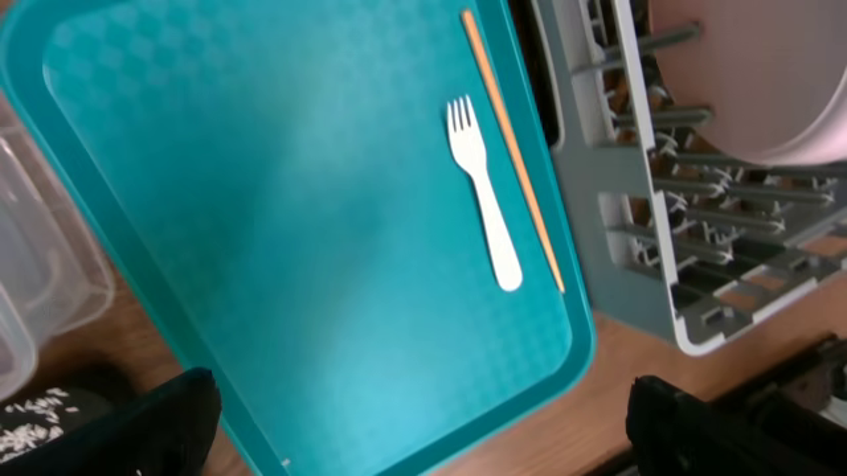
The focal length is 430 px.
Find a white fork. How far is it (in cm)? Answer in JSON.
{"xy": [463, 127], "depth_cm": 31.7}
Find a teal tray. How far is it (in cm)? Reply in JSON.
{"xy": [233, 118], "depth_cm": 27.6}
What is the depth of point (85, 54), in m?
0.25
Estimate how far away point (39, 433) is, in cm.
27.8
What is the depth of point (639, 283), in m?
0.31
